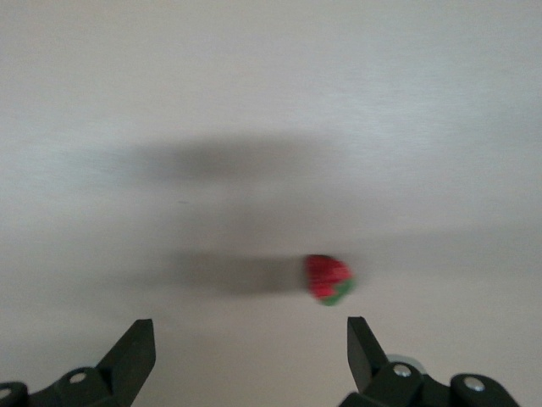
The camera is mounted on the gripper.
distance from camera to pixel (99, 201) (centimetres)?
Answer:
25.7
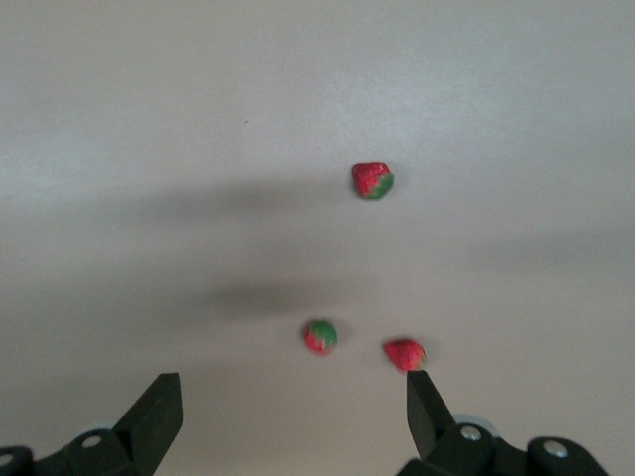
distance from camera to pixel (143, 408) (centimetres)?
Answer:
12.3
